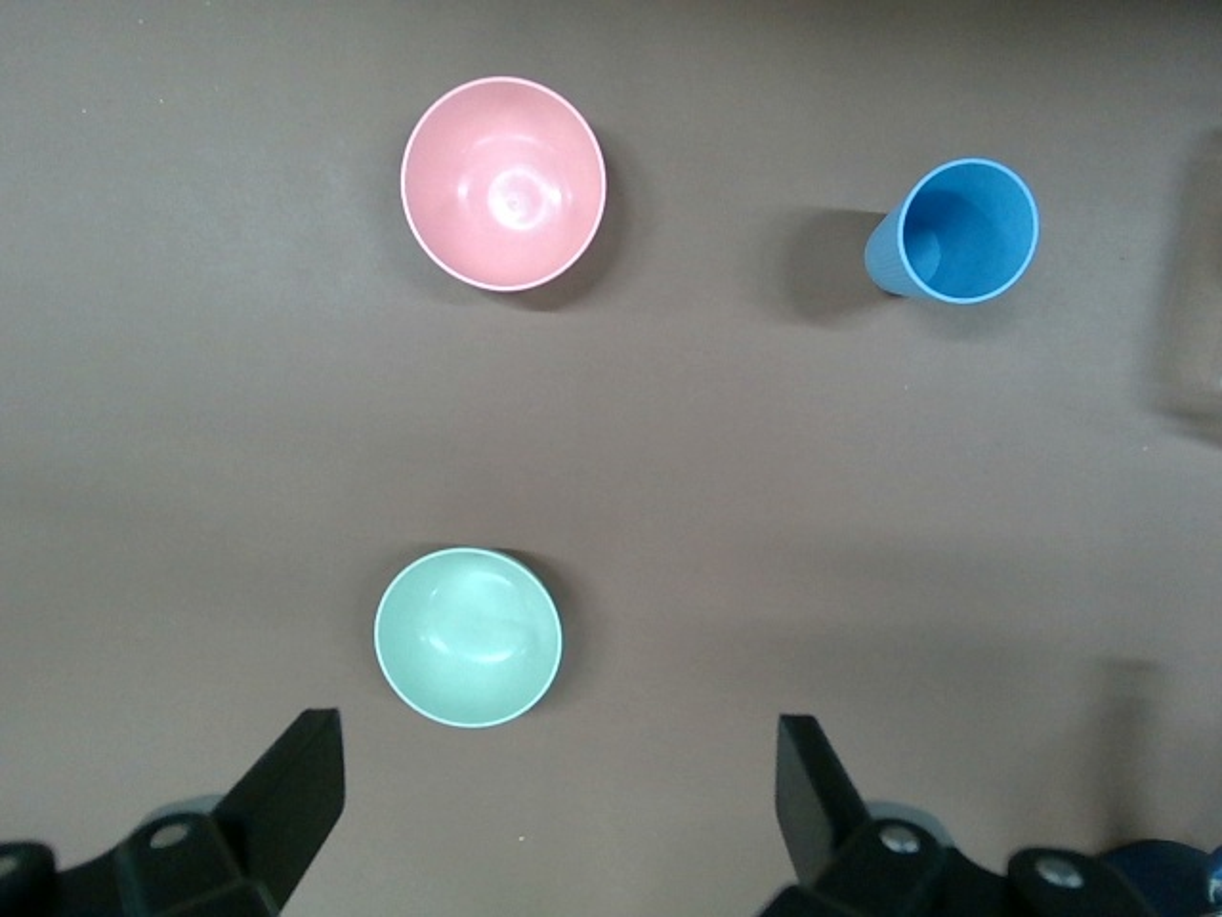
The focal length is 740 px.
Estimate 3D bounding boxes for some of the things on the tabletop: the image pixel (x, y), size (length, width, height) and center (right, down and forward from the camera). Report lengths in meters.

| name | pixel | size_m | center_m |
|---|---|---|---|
| blue cup | [965, 234] | [0.085, 0.085, 0.102] | [0.214, -0.141, 0.485] |
| pink bowl | [503, 178] | [0.134, 0.132, 0.044] | [-0.072, -0.187, 0.516] |
| mint green bowl | [464, 637] | [0.133, 0.128, 0.040] | [-0.107, 0.133, 0.564] |

